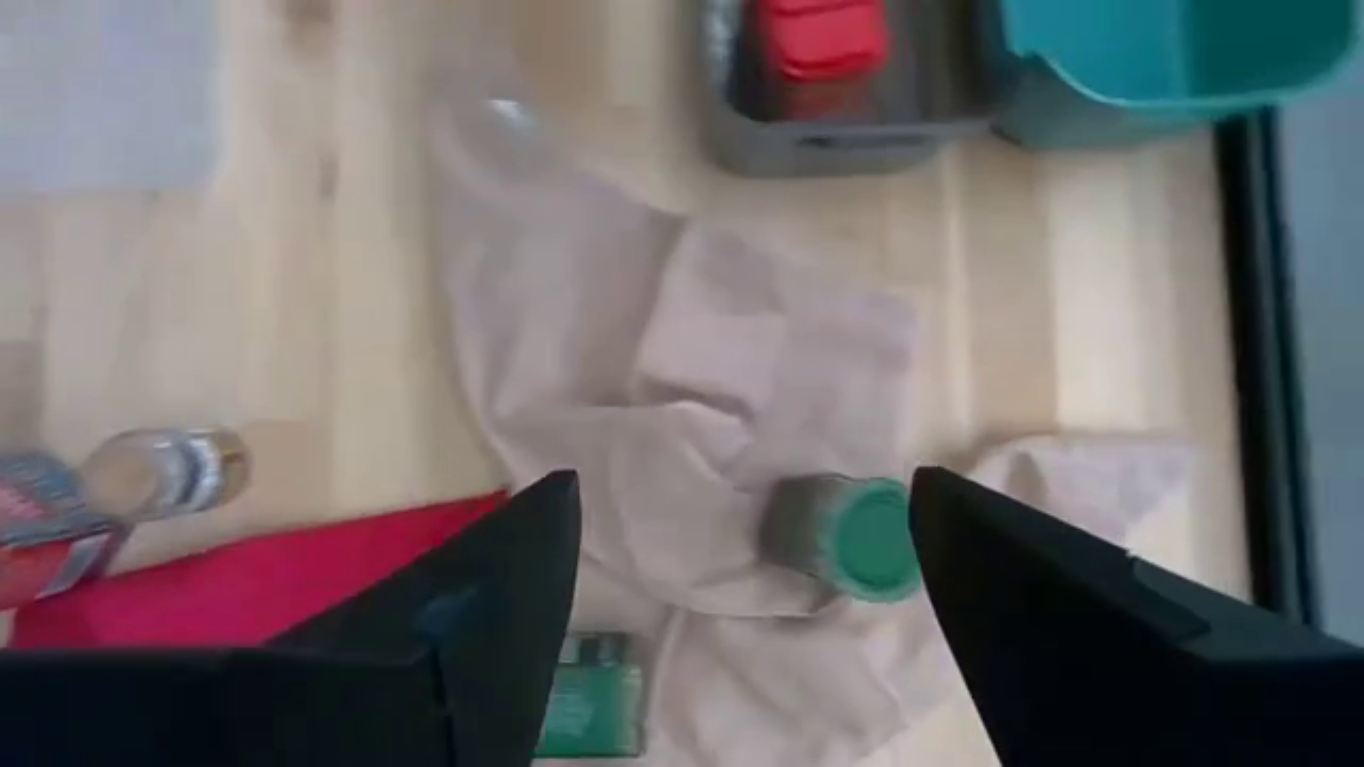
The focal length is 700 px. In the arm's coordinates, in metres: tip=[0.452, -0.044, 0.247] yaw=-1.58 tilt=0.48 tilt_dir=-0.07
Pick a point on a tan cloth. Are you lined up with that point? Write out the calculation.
Tan cloth: at (725, 363)
Spot straight below the gripper: (687, 481)
Offset right in the picture ≈ 0.019 m
Offset up in the picture ≈ 0.058 m
Picture right, in the arm's axes = (cos(yaw), sin(yaw)) = (cos(-1.58), sin(-1.58)) = (-0.009, -1.000)
Picture up, in the arm's axes = (-sin(yaw), cos(yaw)) = (1.000, -0.009)
Move = offset right × picture right + offset up × picture up = 0.019 × (-0.009, -1.000) + 0.058 × (1.000, -0.009) = (0.058, -0.020) m
Goal = tip + move = (0.452, -0.044) + (0.058, -0.020) = (0.510, -0.064) m
Length of the move = √(0.058² + (-0.020)²) = 0.061 m
Lined up (within 0.02 m)? 0.061 ≥ 0.02, so no
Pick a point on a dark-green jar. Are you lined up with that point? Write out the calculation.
Dark-green jar: at (842, 535)
Spot straight below the gripper: (687, 481)
Offset right in the picture ≈ 0.053 m
Offset up in the picture ≈ -0.019 m
Picture right, in the arm's axes = (cos(yaw), sin(yaw)) = (cos(-1.58), sin(-1.58)) = (-0.009, -1.000)
Picture up, in the arm's axes = (-sin(yaw), cos(yaw)) = (1.000, -0.009)
Move = offset right × picture right + offset up × picture up = 0.053 × (-0.009, -1.000) + (-0.019) × (1.000, -0.009) = (-0.019, -0.053) m
Goal = tip + move = (0.452, -0.044) + (-0.019, -0.053) = (0.433, -0.097) m
Length of the move = √((-0.019)² + (-0.053)²) = 0.056 m
Lined up (within 0.02 m)? 0.056 ≥ 0.02, so no
